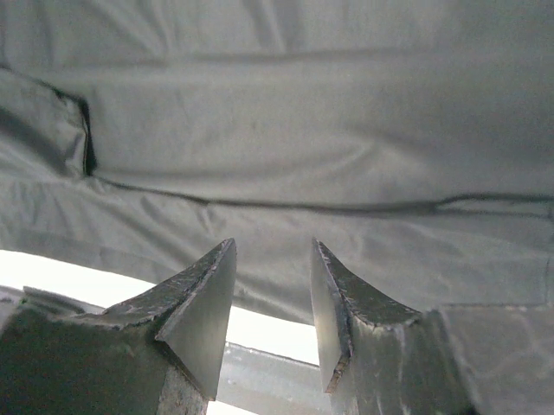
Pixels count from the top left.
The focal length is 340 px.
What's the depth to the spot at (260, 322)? 13 inches
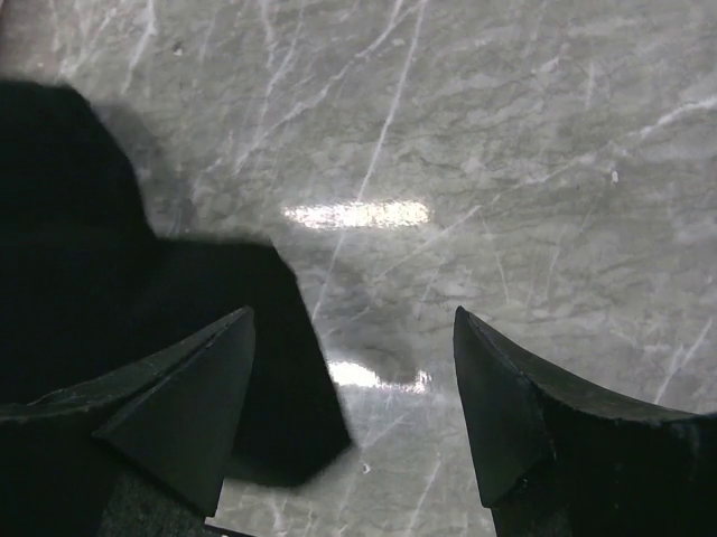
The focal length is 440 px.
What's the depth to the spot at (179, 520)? 4 inches
